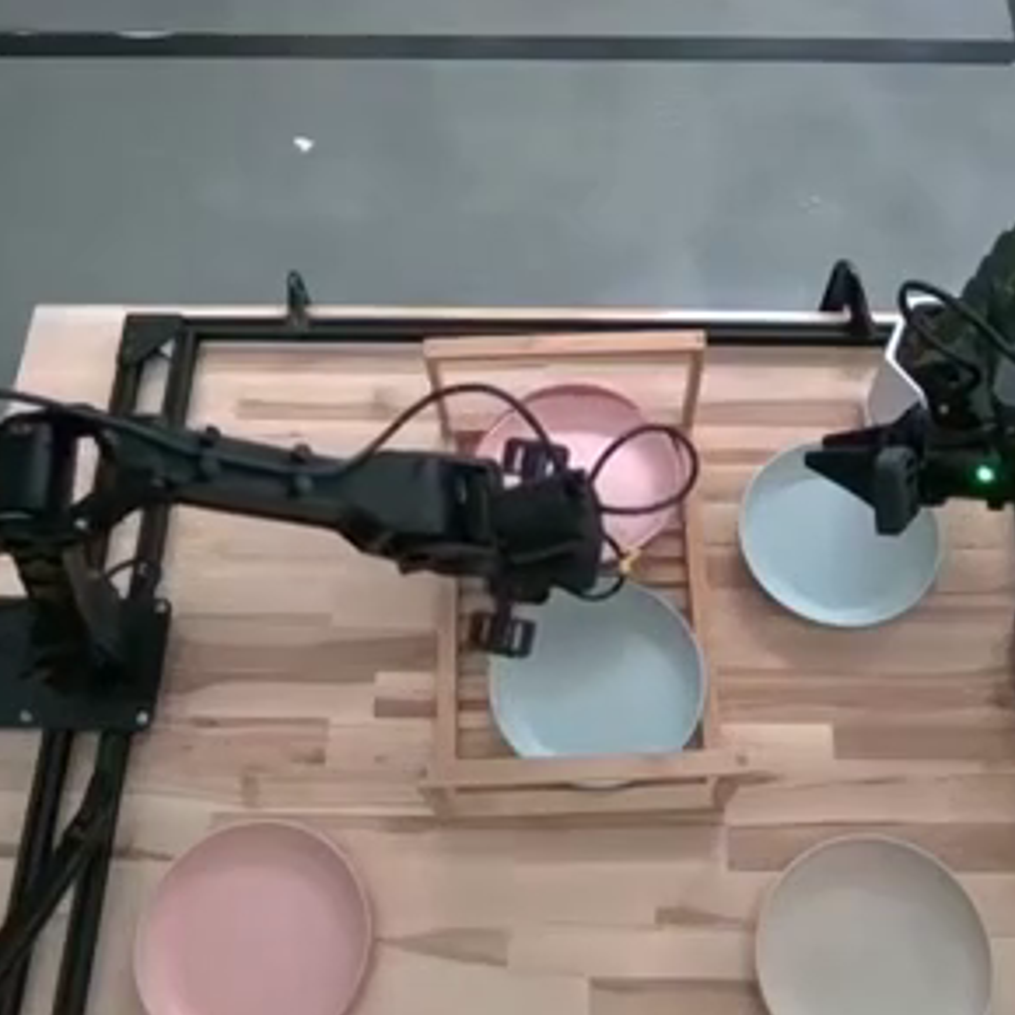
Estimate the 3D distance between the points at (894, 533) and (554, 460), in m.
0.295
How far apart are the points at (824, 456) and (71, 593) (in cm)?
57.3
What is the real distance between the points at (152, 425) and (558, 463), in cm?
34.6
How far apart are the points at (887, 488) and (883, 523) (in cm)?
2.6
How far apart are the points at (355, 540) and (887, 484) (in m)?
0.366
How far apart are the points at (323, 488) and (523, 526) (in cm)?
14.9
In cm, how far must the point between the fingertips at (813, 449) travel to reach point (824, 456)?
3.2
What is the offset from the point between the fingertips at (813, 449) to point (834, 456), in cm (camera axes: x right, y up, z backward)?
0.7, -0.7, 3.9
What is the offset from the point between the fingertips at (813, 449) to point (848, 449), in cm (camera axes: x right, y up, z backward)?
1.5, -0.3, 5.0
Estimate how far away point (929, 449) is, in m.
0.798
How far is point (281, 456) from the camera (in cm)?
73.8
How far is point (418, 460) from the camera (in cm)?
78.9
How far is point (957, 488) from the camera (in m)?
0.796
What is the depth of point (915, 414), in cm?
85.4
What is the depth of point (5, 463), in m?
0.689
